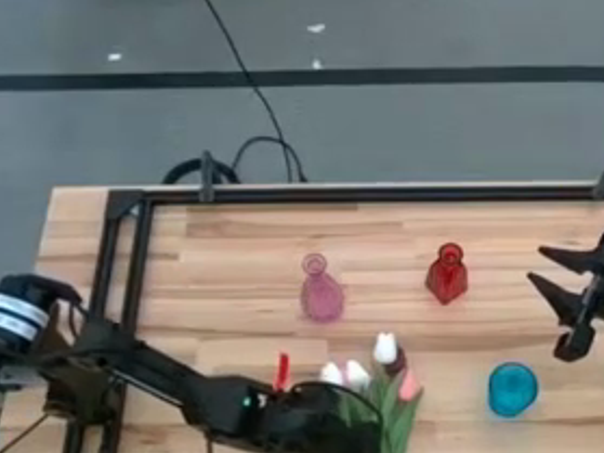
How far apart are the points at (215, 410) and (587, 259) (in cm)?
48.4
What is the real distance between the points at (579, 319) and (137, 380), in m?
0.51
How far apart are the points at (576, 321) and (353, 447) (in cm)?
32.1
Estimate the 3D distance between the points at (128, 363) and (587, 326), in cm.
51.9
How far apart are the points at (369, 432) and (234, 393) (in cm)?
18.2
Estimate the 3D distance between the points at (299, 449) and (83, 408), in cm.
31.2
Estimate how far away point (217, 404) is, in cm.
78.0
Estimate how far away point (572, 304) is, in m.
0.84
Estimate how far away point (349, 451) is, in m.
0.88
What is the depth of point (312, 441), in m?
0.79
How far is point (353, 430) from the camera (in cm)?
89.1
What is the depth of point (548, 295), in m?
0.87
